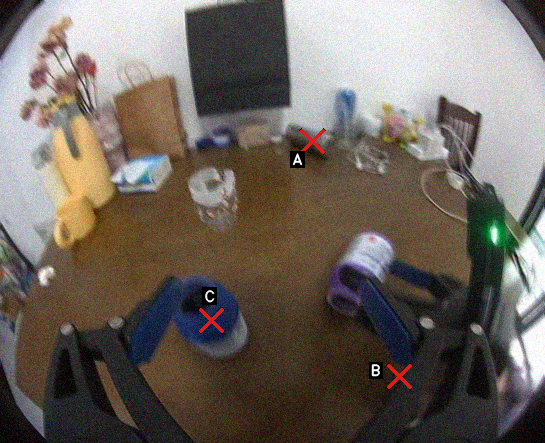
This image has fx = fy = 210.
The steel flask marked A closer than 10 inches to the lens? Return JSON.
{"result": false}
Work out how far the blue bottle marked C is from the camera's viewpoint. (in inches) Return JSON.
{"result_in": 5.7}
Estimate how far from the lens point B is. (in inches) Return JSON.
{"result_in": 6.1}
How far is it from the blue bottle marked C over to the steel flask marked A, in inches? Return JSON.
{"result_in": 19.3}
